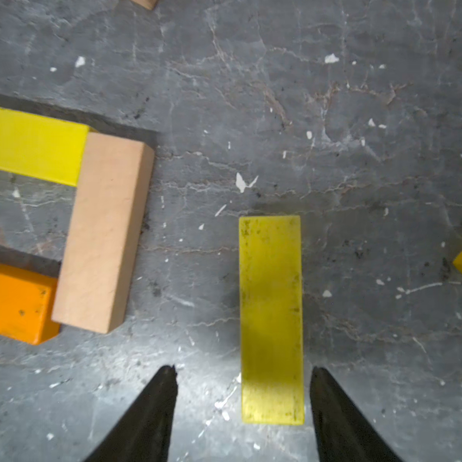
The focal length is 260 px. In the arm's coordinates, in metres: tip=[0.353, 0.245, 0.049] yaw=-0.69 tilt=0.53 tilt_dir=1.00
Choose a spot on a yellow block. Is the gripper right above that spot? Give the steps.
Yellow block: pixel (272, 339)
Where the gripper would land: (252, 351)
Gap right in the image ≈ 0.008 m
Gap up in the image ≈ 0.006 m
Image right, in the arm's axes = (cos(yaw), sin(yaw)) = (cos(-0.69), sin(-0.69)) = (0.771, -0.637)
Image up, in the arm's axes = (-sin(yaw), cos(yaw)) = (0.637, 0.771)
Move = gap right · image right + gap up · image up = 0.008 · (0.771, -0.637) + 0.006 · (0.637, 0.771) = (0.010, 0.000) m
New position = tip + move = (0.353, 0.245) + (0.010, 0.000) = (0.363, 0.245) m
Distance to move = √(0.010² + 0.000²) = 0.010 m
Lined up (within 0.02 m)? 0.010 < 0.02, so yes
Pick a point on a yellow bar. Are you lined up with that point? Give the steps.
Yellow bar: pixel (15, 141)
Where the gripper would land: (252, 351)
Gap right in the image ≈ -0.121 m
Gap up in the image ≈ 0.095 m
Image right, in the arm's axes = (cos(yaw), sin(yaw)) = (cos(-0.69), sin(-0.69)) = (0.771, -0.637)
Image up, in the arm's axes = (-sin(yaw), cos(yaw)) = (0.637, 0.771)
Move = gap right · image right + gap up · image up = -0.121 · (0.771, -0.637) + 0.095 · (0.637, 0.771) = (-0.033, 0.150) m
New position = tip + move = (0.353, 0.245) + (-0.033, 0.150) = (0.320, 0.395) m
Distance to move = √((-0.033)² + 0.150²) = 0.154 m
Lined up (within 0.02 m)? 0.154 ≥ 0.02, so no
